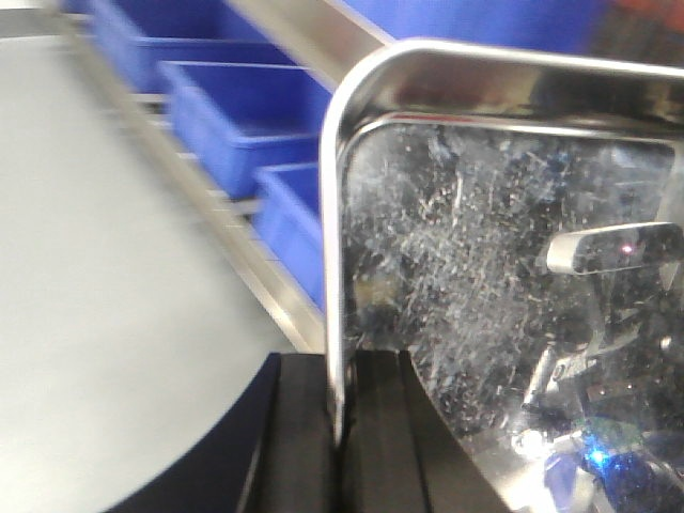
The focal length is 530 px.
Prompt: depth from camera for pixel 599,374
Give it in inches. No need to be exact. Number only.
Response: 7

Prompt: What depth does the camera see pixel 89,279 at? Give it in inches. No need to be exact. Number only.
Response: 45

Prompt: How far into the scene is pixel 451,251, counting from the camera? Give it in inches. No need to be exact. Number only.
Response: 6

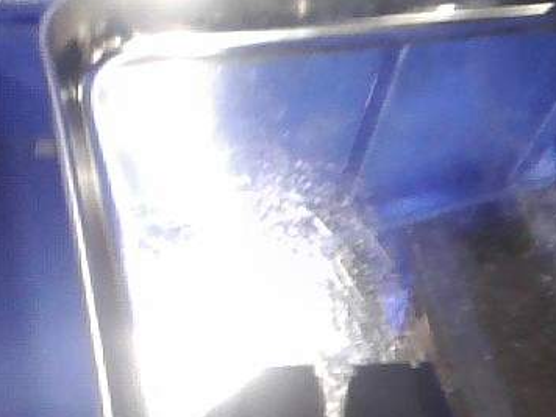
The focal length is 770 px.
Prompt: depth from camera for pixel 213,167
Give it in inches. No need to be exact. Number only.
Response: 11

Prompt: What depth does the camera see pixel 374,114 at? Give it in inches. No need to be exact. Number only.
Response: 12

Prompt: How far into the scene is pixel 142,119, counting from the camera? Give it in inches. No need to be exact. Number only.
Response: 11

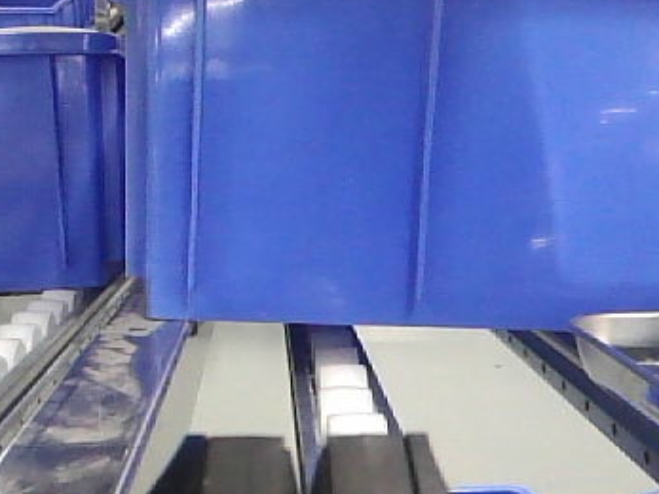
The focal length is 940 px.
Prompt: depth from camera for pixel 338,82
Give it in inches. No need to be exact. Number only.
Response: 16

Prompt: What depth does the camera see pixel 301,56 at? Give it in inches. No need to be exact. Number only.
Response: 16

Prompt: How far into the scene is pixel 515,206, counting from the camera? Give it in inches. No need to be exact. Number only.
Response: 17

